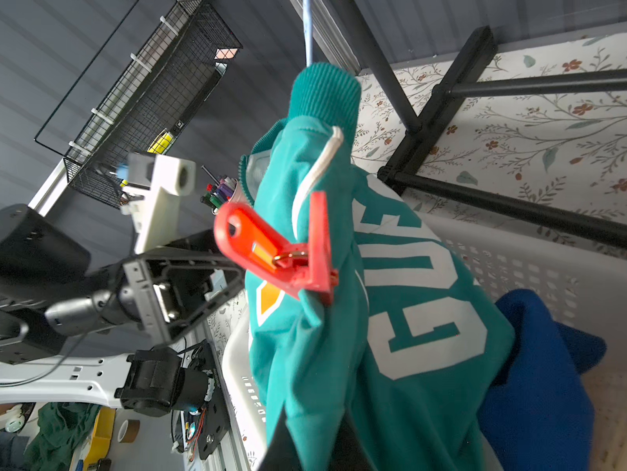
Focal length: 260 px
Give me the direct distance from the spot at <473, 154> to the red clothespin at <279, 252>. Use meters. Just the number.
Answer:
0.387
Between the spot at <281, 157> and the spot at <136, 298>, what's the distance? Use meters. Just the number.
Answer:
0.178
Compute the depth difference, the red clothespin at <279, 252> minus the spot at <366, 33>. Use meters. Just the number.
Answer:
-0.233
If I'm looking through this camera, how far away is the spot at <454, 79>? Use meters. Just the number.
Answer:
0.405
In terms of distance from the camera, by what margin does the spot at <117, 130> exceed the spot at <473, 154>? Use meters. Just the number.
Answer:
0.179
